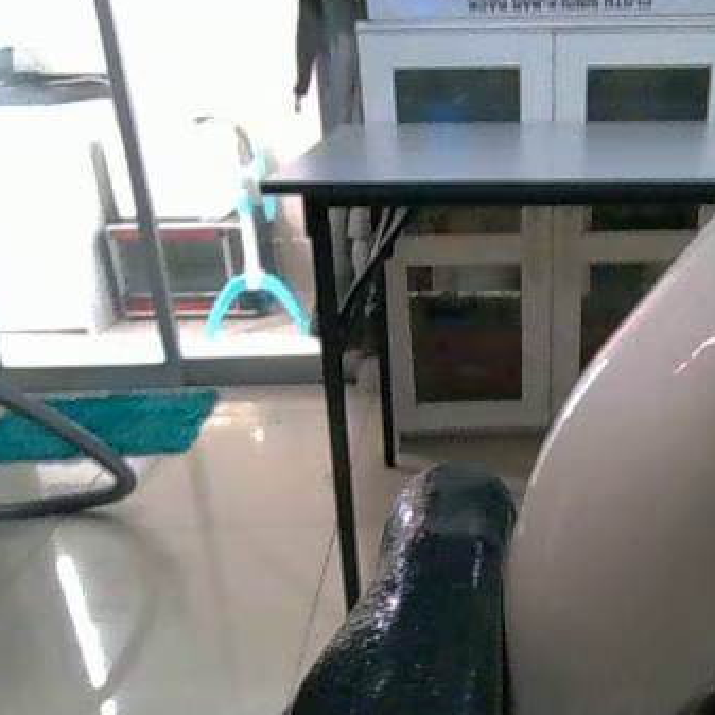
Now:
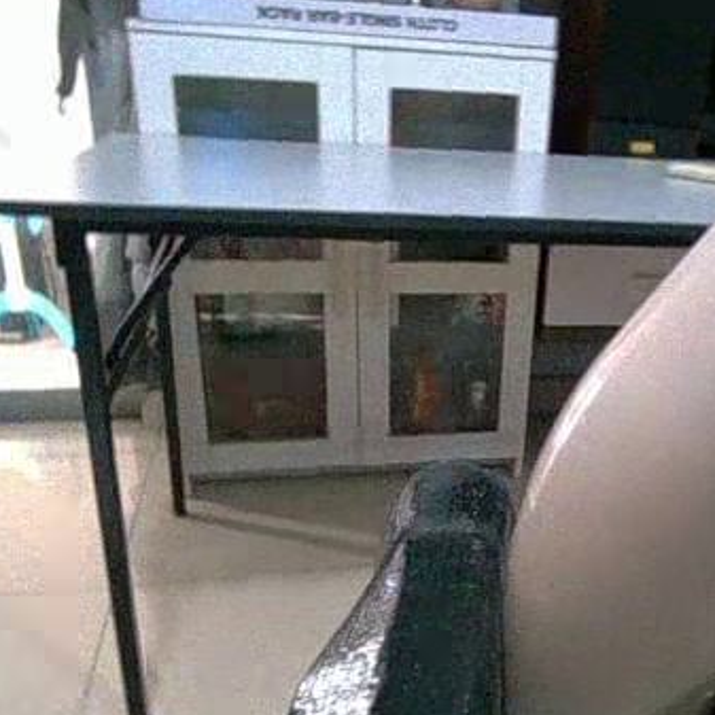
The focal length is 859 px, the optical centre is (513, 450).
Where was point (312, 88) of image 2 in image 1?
[515, 71]
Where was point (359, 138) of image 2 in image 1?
[557, 116]
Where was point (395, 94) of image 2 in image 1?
[592, 72]
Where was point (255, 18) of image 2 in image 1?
[465, 10]
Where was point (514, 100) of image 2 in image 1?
[707, 70]
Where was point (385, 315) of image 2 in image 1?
[577, 283]
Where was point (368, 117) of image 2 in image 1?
[566, 96]
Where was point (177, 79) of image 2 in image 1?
[397, 73]
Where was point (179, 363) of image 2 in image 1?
[392, 331]
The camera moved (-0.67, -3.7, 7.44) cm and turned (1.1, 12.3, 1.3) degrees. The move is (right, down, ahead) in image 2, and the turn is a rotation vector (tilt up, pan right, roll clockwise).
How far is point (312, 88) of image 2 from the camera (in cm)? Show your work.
In image 1: (515, 71)
Lens distortion: small
Corrected for the turn = (515, 71) rotated by (-1.1, -12.3, -1.3) degrees = (320, 84)
Parallax in x = 320 - 312 = 8 px, too small to triangulate
Estimated depth ~ 125.3 cm
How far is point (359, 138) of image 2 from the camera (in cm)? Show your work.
In image 1: (557, 116)
Lens distortion: small
Corrected for the turn = (557, 116) rotated by (-1.1, -12.3, -1.3) degrees = (364, 132)
Parallax in y = 132 - 138 = -6 px, too small to triangulate
Estimated depth ~ 129.4 cm
